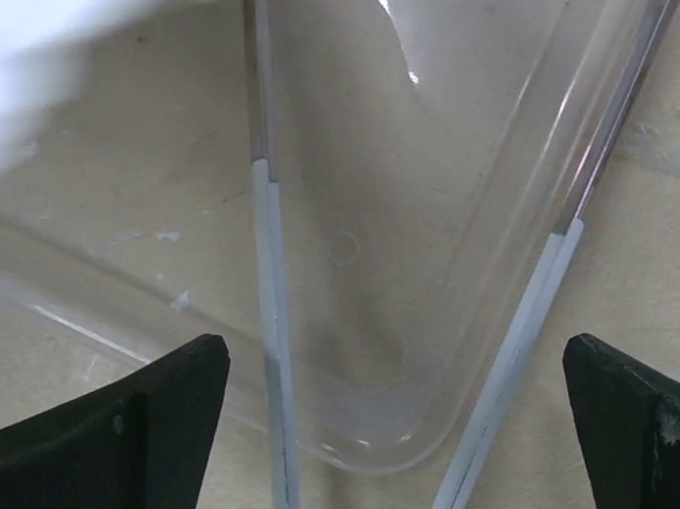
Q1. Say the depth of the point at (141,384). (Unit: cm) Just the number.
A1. 11.0

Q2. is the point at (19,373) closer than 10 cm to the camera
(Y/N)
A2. N.

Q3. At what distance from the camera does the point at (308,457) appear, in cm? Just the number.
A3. 17.9

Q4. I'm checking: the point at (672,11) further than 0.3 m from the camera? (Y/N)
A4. N.

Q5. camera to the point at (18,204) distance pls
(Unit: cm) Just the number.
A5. 20.1

